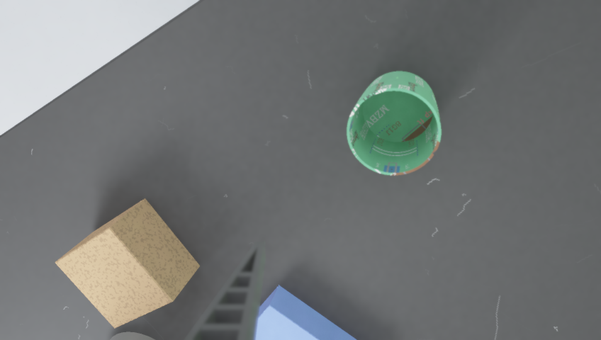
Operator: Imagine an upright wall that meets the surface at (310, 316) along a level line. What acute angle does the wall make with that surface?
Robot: 0°
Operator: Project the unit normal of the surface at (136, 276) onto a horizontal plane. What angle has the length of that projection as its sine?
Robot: 0°
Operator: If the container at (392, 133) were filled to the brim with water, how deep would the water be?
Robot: 4.3 cm
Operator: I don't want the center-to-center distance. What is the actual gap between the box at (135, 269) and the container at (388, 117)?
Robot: 18.7 cm
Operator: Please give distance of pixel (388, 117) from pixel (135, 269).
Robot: 21.5 cm
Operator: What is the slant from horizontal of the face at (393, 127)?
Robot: 0°
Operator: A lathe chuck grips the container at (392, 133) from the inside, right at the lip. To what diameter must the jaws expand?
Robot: 4.6 cm
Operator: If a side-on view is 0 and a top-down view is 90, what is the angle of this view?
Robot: 61°
